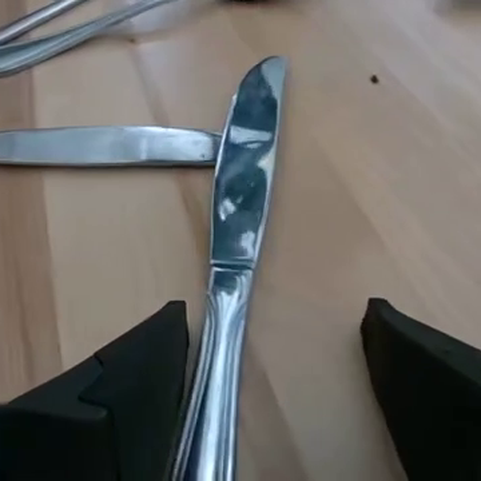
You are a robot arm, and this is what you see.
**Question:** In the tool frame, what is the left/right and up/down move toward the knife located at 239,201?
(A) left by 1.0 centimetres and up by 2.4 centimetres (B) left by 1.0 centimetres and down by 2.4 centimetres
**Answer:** A

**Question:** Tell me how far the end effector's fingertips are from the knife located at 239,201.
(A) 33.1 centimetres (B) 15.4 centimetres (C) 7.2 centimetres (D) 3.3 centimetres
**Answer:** D

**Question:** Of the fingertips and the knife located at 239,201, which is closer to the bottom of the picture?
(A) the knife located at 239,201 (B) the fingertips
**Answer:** B

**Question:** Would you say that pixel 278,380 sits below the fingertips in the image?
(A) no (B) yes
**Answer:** B

